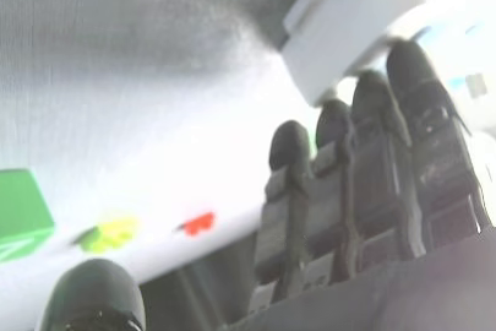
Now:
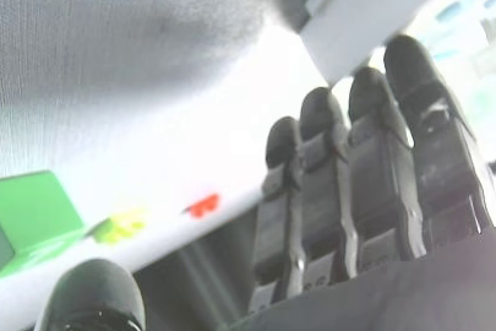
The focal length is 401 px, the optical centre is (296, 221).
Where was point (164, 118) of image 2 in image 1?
[145, 126]
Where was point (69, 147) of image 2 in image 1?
[45, 147]
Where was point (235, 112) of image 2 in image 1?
[223, 127]
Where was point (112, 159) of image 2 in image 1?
[93, 164]
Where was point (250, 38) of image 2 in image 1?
[228, 52]
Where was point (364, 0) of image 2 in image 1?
[338, 19]
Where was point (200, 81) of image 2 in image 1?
[180, 91]
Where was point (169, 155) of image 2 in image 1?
[156, 165]
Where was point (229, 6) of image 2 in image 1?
[202, 17]
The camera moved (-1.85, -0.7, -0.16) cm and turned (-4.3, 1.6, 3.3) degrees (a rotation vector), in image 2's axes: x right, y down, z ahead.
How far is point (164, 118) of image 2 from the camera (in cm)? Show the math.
In image 1: (145, 126)
Lens distortion: small
With the camera's turn undone = (145, 126) rotated by (4.3, -1.6, -3.3) degrees = (123, 102)
Disparity in x = 123 − 164 = -41 px
Pixels from centre = 123 − 296 = -173 px
Depth = (focal length × move right − pixels from centre × move ahead) ÷ disparity = (401 × (-1.85) − (-173) × (-0.16)) ÷ (-41) = (-741.85 − 27.68) ÷ (-41) = -769.53 ÷ (-41) = 18.8 cm
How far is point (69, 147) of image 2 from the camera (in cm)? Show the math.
In image 1: (45, 147)
Lens distortion: small
With the camera's turn undone = (45, 147) rotated by (4.3, -1.6, -3.3) degrees = (20, 129)
Disparity in x = 20 − 69 = -49 px
Pixels from centre = 20 − 296 = -276 px
Depth = (focal length × move right − pixels from centre × move ahead) ÷ disparity = (401 × (-1.85) − (-276) × (-0.16)) ÷ (-49) = (-741.85 − 44.16) ÷ (-49) = -786.01 ÷ (-49) = 16.0 cm
